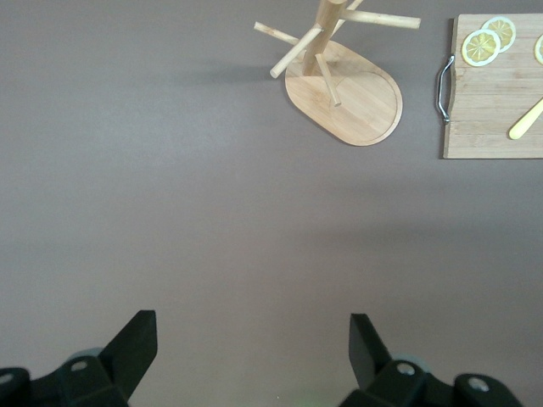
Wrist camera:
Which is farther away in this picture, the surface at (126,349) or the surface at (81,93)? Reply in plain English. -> Looks like the surface at (81,93).
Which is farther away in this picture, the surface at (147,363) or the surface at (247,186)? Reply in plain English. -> Looks like the surface at (247,186).
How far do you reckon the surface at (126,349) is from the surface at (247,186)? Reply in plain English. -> I'd say 19.6 inches.
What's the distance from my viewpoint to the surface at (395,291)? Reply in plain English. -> I'd estimate 25.2 inches.
